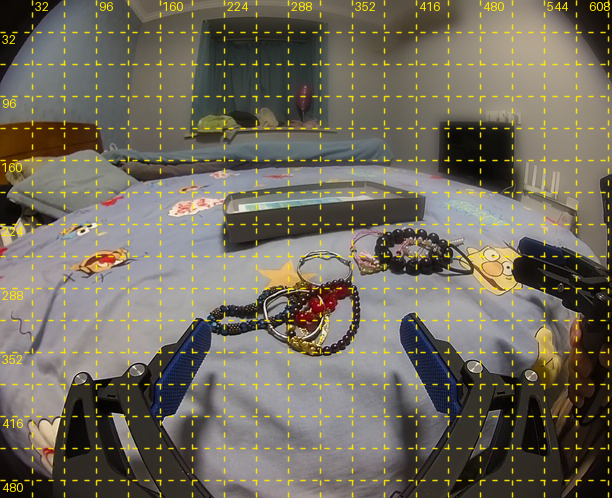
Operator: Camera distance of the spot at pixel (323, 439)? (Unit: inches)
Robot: 3.5in
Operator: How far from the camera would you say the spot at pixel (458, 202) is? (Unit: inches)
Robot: 17.7in
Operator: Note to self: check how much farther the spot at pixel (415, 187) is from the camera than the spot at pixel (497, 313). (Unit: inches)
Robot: 19.4in
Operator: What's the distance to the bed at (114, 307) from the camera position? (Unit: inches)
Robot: 5.6in
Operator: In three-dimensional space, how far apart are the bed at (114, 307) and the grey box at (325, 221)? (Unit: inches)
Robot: 9.8in
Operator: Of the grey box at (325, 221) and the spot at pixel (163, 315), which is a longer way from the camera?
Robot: the grey box at (325, 221)
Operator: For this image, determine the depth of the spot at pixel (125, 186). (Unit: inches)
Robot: 33.2in
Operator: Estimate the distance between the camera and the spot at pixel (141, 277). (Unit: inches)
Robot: 7.2in
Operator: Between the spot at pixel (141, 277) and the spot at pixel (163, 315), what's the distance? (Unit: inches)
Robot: 2.5in
